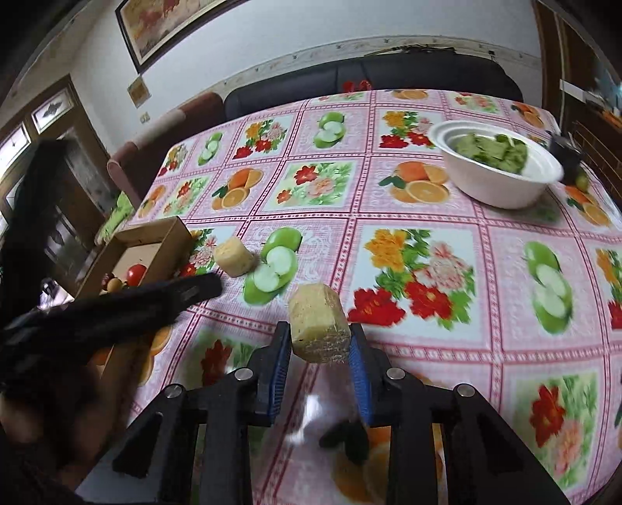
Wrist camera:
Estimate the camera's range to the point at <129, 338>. Roughly 7.0 cm from the viewpoint.
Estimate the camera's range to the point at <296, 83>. Roughly 107.9 cm from the viewpoint.
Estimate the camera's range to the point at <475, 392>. Roughly 6.1 cm from the viewpoint.
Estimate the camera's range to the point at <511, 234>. Roughly 16.1 cm from the viewpoint.
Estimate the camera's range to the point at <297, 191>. Roughly 27.4 cm from the viewpoint.
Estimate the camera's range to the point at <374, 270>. Roughly 18.3 cm from the viewpoint.
